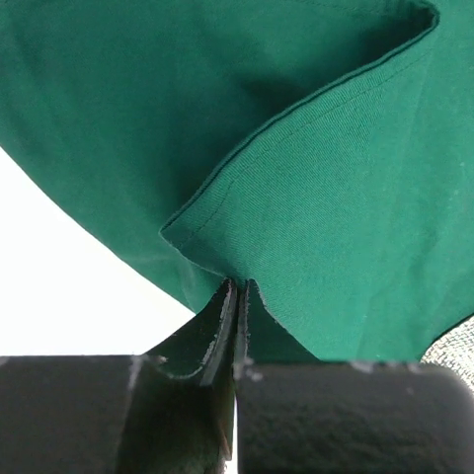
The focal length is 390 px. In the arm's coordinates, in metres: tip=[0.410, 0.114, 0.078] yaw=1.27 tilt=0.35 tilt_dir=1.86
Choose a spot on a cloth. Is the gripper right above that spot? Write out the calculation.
Cloth: pixel (364, 157)
Where the gripper would land: (235, 264)
Gap right in the picture ~ 0.065 m
Gap up in the picture ~ 0.027 m
Picture right, in the arm's axes = (cos(yaw), sin(yaw)) = (cos(1.27), sin(1.27)) = (0.296, 0.955)
Picture up, in the arm's axes = (-sin(yaw), cos(yaw)) = (-0.955, 0.296)
Move = gap right * picture right + gap up * picture up = 0.065 * (0.296, 0.955) + 0.027 * (-0.955, 0.296) = (-0.007, 0.070) m
Target = tip + move = (0.410, 0.114) + (-0.007, 0.070) = (0.403, 0.184) m
Length of the move = sqrt((-0.007)**2 + 0.070**2) = 0.070 m
Lined up (within 0.02 m)? 0.070 >= 0.02, so no
